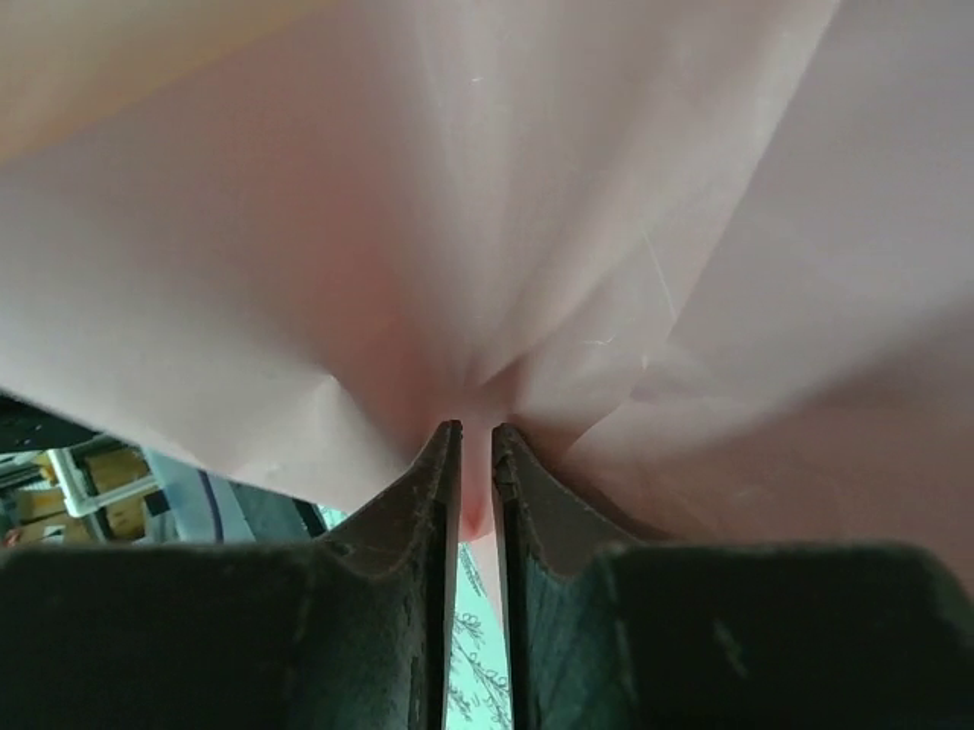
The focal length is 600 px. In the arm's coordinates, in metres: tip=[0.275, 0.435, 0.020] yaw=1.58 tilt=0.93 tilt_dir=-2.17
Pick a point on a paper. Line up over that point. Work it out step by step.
Paper: at (661, 234)
Spot straight below the gripper: (485, 433)
Offset right in the picture ≈ 0.043 m
Offset up in the picture ≈ 0.056 m
Picture right, in the arm's axes = (cos(yaw), sin(yaw)) = (cos(1.58), sin(1.58)) = (-0.009, 1.000)
Picture up, in the arm's axes = (-sin(yaw), cos(yaw)) = (-1.000, -0.009)
Move = offset right · picture right + offset up · picture up = 0.043 · (-0.009, 1.000) + 0.056 · (-1.000, -0.009) = (-0.056, 0.042) m
Goal = tip + move = (0.275, 0.435) + (-0.056, 0.042) = (0.219, 0.477) m
Length of the move = √((-0.056)² + 0.042²) = 0.070 m
Lined up to begin with (within 0.02 m)? 0.070 ≥ 0.02, so no
